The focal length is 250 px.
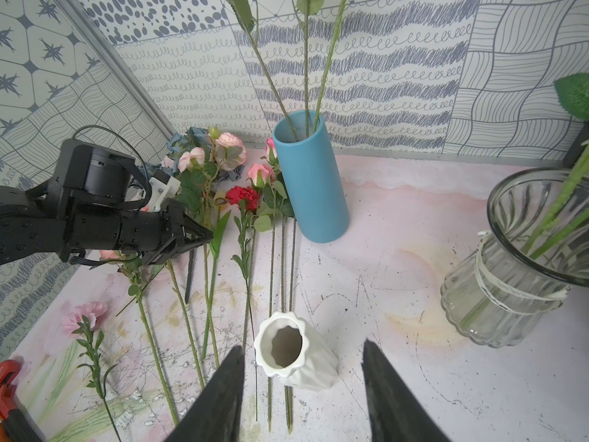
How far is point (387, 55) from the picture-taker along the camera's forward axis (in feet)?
1.362

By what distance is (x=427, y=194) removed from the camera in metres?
0.464

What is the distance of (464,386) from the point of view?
309 mm

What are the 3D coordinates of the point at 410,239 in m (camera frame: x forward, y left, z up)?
(0.427, -0.203, -0.030)

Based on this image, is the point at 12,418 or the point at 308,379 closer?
the point at 308,379

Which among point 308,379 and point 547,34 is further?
point 547,34

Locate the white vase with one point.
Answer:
(294, 352)

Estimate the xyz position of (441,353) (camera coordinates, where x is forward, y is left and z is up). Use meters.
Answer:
(0.332, -0.199, -0.167)

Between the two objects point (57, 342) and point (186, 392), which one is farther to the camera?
point (57, 342)

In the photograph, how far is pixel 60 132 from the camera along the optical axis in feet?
1.946

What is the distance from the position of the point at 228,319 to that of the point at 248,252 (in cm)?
11.9

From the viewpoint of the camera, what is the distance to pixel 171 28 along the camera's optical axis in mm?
532

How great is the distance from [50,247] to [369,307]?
1.341 ft

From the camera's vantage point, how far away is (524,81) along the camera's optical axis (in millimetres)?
372

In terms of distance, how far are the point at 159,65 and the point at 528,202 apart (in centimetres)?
77.2

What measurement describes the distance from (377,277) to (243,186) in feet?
1.216

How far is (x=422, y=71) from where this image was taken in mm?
413

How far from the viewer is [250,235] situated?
0.524 meters
